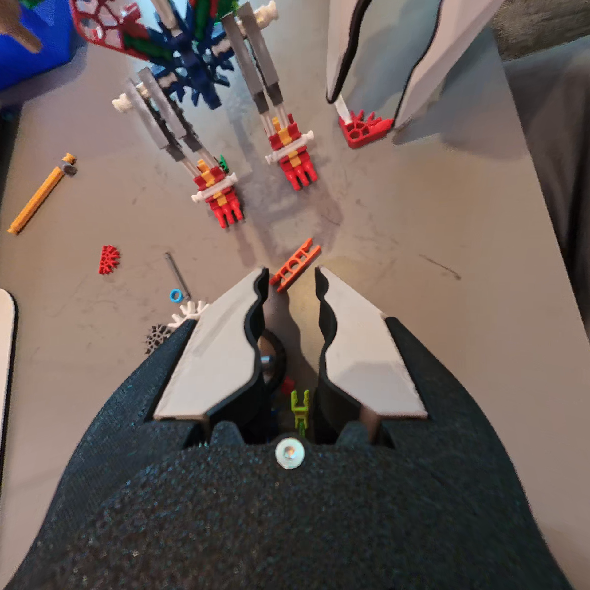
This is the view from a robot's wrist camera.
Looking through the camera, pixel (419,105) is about 13.9 centimetres away.
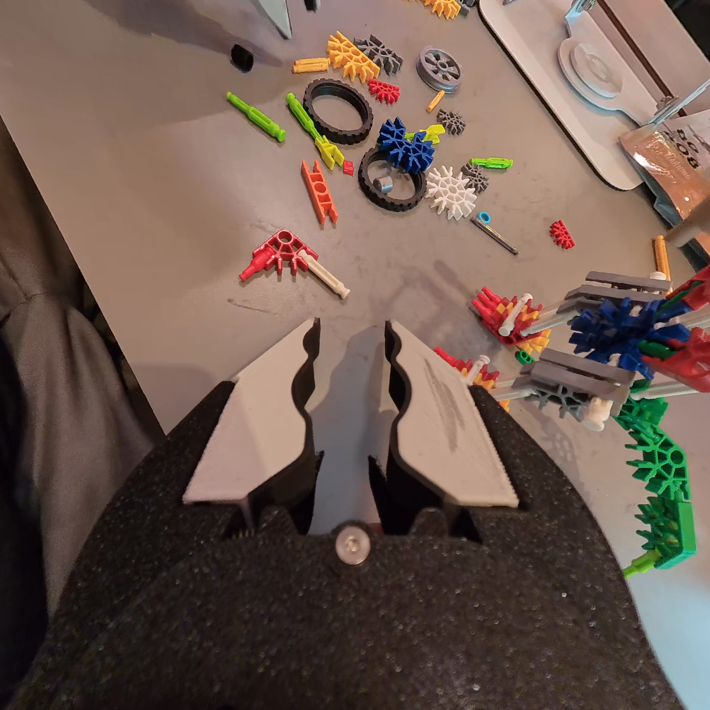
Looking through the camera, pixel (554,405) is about 18.5 centimetres away.
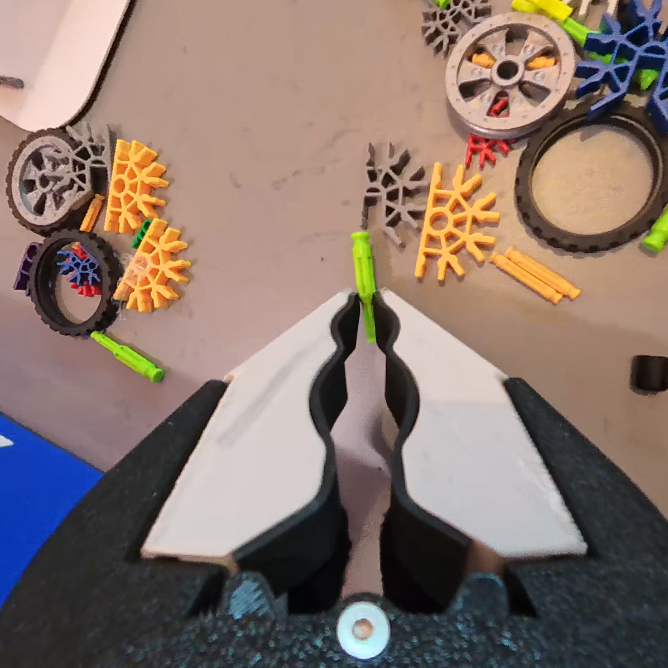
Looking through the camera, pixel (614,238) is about 12.5 centimetres away.
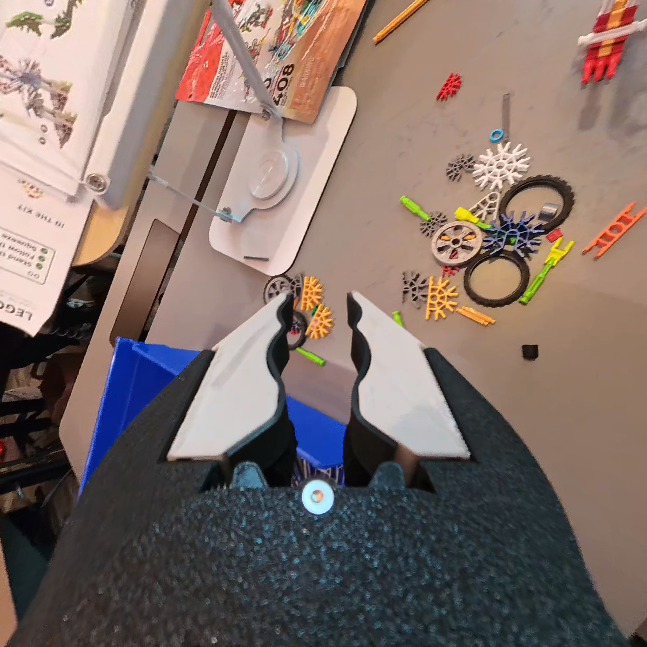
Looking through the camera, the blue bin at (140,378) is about 33.1 centimetres away.
